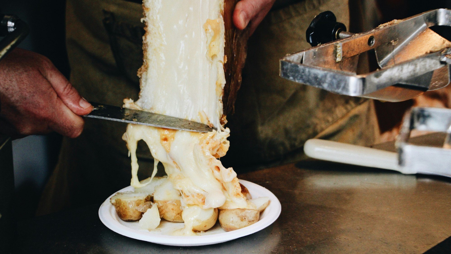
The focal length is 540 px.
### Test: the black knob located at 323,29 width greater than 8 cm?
no

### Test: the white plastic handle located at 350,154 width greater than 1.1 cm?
yes

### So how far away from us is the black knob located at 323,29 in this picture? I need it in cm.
Close to 65 cm.

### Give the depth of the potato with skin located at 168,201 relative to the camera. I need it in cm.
Close to 64 cm.

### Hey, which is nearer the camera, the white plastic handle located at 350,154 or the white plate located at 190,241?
The white plate is nearer the lens.

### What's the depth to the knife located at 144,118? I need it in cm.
66 cm.

